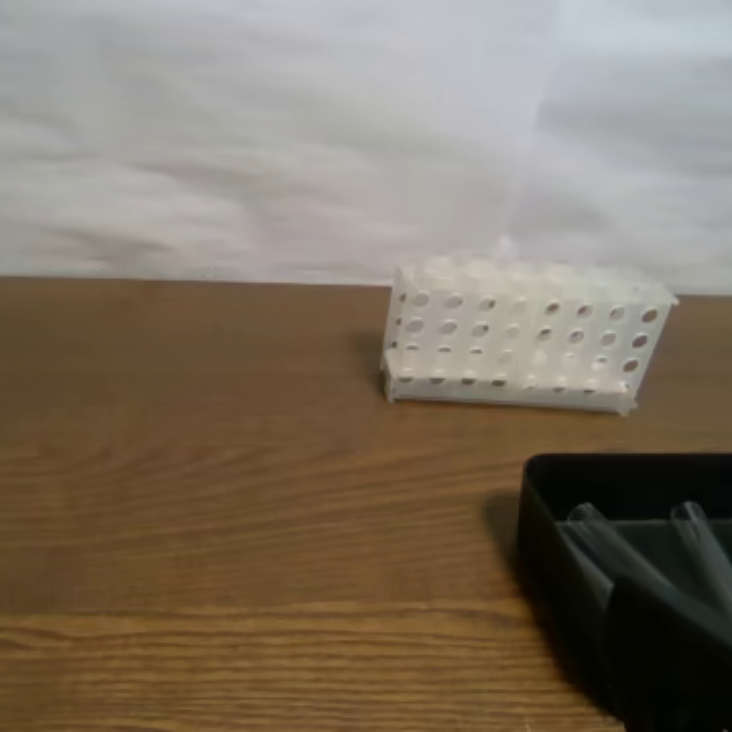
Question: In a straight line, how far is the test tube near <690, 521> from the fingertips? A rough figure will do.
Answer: My estimate: 0.36m.

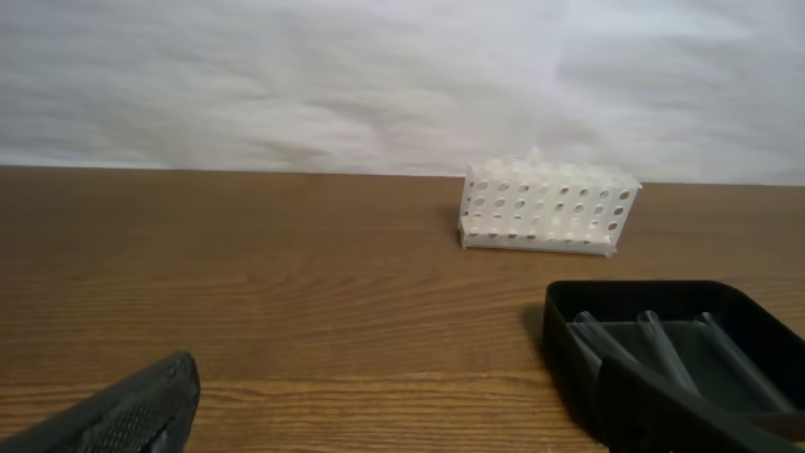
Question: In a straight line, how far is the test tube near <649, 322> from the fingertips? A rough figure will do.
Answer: My estimate: 0.36m.

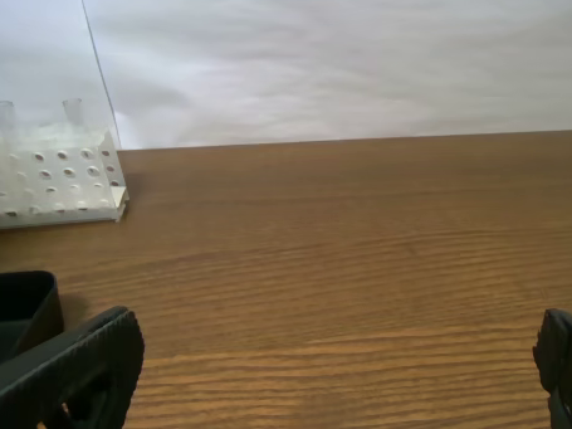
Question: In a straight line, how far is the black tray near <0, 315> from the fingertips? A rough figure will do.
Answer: My estimate: 0.35m.

